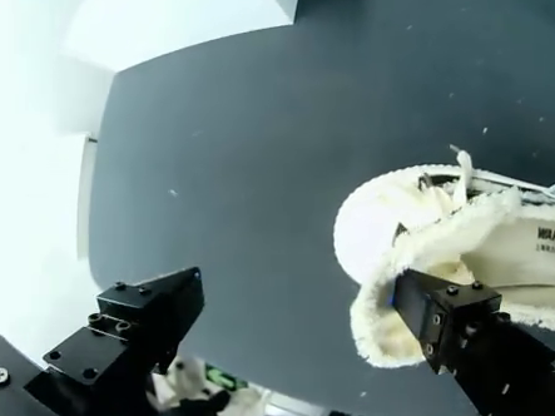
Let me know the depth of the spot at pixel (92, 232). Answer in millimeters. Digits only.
414
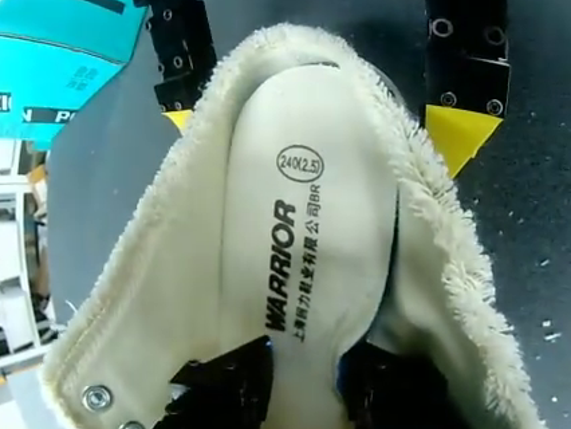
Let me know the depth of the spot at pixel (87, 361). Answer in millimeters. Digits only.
53
